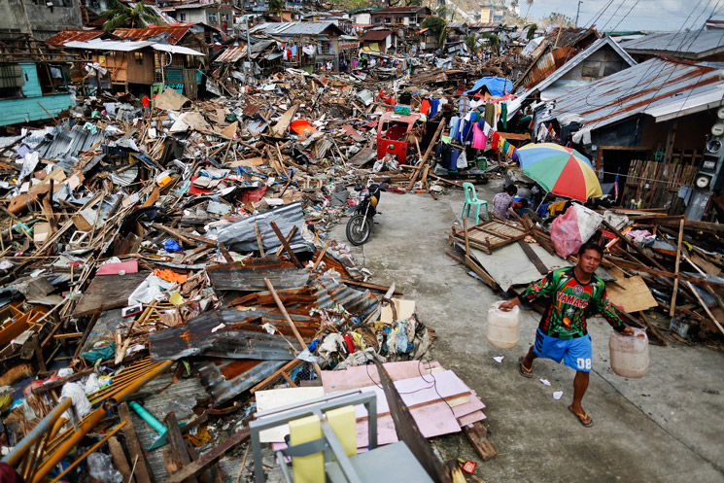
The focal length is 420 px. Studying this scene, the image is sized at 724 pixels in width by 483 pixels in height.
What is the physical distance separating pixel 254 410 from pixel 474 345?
9.94 ft

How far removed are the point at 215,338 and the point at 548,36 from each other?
30.5 m

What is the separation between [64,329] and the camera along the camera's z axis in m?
6.21

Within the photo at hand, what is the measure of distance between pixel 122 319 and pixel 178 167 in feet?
23.3

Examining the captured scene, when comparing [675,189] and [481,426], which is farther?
[675,189]

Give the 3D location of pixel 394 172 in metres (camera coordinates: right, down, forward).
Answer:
(1.07, -2.29, 13.82)

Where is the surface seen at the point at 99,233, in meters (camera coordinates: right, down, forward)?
(-5.45, -0.16, 8.64)

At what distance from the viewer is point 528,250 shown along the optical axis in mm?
7363

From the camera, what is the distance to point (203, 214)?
9.34 meters

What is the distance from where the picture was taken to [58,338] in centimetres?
594

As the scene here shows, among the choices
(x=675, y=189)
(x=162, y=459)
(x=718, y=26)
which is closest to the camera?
(x=162, y=459)

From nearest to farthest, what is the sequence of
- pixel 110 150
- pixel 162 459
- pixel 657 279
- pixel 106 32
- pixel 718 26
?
1. pixel 162 459
2. pixel 657 279
3. pixel 110 150
4. pixel 718 26
5. pixel 106 32

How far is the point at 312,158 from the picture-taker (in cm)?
1430

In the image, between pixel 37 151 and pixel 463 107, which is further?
pixel 463 107

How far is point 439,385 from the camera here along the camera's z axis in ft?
15.0

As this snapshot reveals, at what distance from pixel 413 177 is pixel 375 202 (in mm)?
4504

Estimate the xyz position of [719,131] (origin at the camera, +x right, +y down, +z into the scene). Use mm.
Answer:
(6303, -1935, 7332)

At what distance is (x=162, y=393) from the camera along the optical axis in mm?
4473

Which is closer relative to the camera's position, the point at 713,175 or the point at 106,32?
the point at 713,175

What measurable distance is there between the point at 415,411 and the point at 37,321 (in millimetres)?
5773

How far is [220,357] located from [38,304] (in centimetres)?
419

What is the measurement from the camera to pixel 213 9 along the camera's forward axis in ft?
135

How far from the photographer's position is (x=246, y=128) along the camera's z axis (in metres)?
15.4
